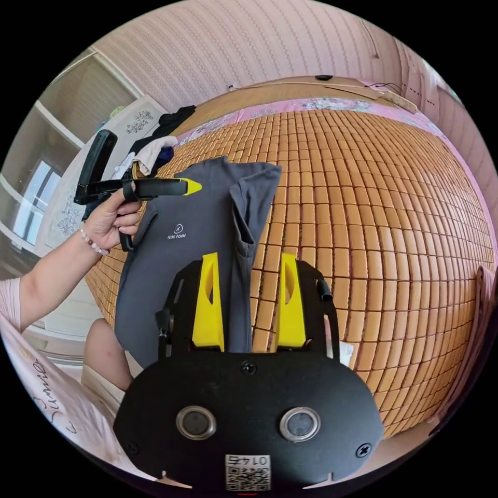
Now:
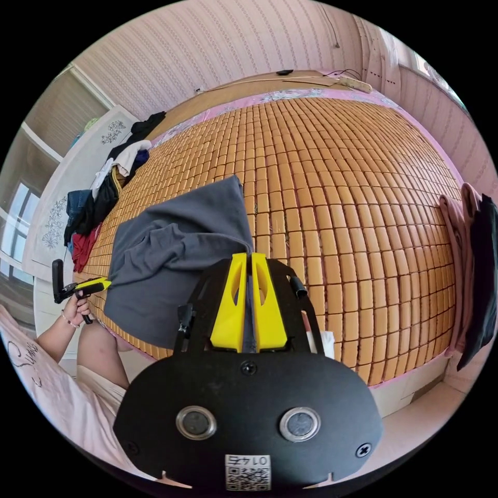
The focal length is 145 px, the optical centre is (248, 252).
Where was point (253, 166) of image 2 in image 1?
[298, 199]
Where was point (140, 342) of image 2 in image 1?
hidden
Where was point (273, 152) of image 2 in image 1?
[324, 182]
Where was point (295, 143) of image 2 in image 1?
[351, 175]
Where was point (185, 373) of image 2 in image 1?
on the gripper
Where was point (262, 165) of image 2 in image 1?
[310, 199]
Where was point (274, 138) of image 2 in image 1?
[324, 162]
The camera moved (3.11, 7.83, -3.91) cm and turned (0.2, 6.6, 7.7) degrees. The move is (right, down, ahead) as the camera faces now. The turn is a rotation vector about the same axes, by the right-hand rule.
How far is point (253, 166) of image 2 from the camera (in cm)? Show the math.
Match in image 1: (298, 199)
Lens distortion: too large to triangulate
Depth by eye ≈ 25.4 cm
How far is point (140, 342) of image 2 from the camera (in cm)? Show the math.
Match in image 1: hidden, so can't triangulate
Depth by eye ≈ 20.9 cm
